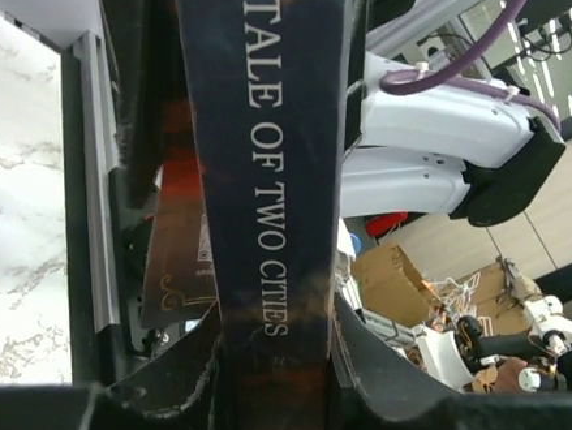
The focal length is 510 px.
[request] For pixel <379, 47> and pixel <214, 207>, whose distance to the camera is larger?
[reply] pixel <379, 47>
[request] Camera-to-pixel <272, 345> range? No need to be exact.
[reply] 0.09 metres
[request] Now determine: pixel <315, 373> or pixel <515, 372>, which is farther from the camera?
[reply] pixel <515, 372>
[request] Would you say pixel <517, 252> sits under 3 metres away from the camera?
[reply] no
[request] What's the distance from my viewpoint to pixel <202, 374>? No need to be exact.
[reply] 0.08 metres
